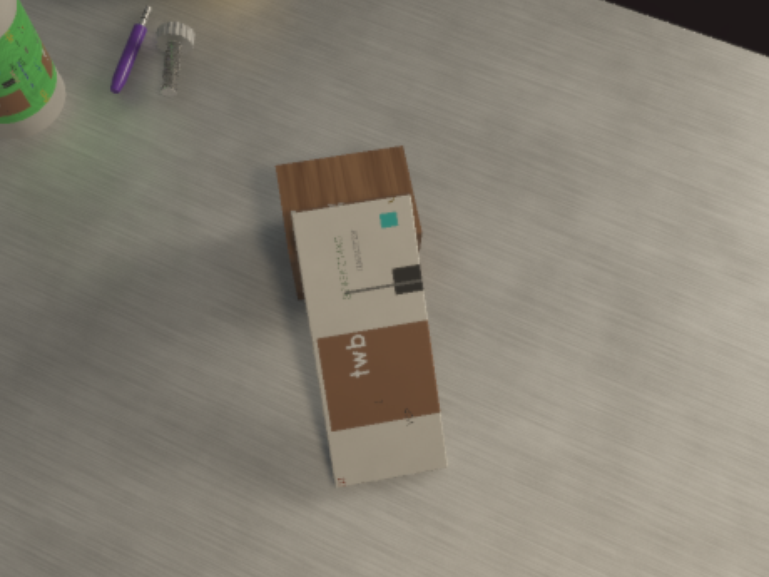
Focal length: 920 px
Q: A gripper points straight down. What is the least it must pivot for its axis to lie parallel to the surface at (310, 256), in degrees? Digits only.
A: 55
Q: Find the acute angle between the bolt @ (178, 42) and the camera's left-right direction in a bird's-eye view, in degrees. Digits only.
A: 89
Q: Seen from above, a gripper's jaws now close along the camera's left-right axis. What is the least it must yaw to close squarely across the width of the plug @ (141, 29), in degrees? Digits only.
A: 10
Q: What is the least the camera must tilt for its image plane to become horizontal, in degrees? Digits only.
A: 20
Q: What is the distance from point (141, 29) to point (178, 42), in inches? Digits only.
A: 1.0
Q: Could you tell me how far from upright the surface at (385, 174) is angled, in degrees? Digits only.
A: 90
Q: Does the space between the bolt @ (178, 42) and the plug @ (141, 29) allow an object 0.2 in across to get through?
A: yes
